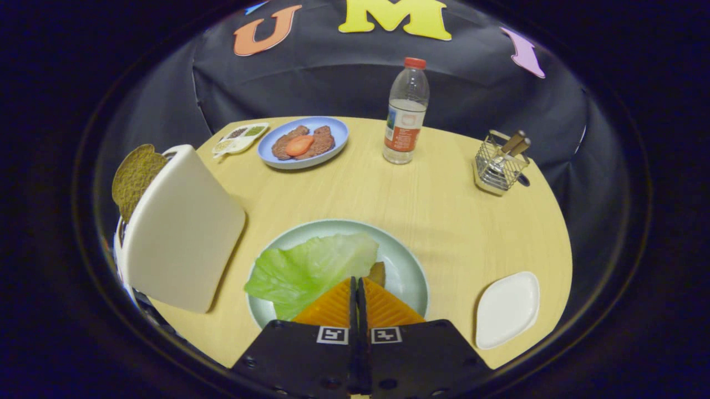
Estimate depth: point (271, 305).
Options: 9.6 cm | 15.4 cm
15.4 cm

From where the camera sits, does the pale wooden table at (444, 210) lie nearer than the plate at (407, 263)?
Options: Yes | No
No

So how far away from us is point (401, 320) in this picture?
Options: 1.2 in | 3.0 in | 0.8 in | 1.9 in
3.0 in

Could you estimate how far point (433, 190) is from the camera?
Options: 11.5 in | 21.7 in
11.5 in

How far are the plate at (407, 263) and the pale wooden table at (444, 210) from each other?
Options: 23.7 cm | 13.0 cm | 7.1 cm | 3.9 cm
13.0 cm

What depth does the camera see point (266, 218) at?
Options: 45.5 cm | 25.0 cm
25.0 cm

